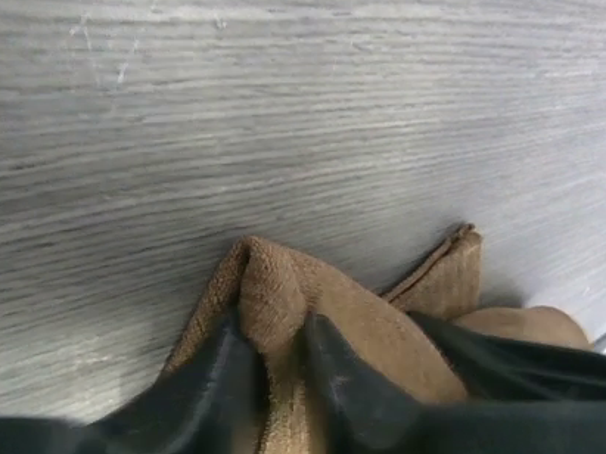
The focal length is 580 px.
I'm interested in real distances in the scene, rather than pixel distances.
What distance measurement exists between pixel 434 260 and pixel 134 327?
11.9 centimetres

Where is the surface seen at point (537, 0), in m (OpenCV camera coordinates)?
(0.069, -0.067, 0.175)

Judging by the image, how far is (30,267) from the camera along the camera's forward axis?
10.5 cm

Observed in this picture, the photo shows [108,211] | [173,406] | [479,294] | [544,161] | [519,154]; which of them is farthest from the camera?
[479,294]

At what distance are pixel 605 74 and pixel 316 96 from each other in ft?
0.524

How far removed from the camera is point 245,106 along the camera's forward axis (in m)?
0.121

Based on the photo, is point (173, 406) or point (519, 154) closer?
point (173, 406)

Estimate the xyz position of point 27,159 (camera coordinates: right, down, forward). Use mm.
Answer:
(-46, -11, 95)

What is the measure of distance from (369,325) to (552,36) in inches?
4.43

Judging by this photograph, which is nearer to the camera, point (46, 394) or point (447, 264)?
point (46, 394)

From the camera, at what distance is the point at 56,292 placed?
0.368 ft

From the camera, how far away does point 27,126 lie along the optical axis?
92 mm

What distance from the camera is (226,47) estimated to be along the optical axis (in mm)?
110

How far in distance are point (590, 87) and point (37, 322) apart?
0.719ft

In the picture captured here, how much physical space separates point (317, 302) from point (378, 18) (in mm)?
70

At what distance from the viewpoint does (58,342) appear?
11.8cm

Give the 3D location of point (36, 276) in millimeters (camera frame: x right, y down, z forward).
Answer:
(-50, 9, 107)

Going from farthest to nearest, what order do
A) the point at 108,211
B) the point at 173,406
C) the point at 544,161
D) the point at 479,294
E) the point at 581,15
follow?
the point at 479,294 → the point at 544,161 → the point at 581,15 → the point at 108,211 → the point at 173,406

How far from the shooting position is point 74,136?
99 mm

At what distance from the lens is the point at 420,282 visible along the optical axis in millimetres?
212

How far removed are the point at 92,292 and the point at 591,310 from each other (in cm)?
43.8

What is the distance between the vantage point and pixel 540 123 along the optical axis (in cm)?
21.8
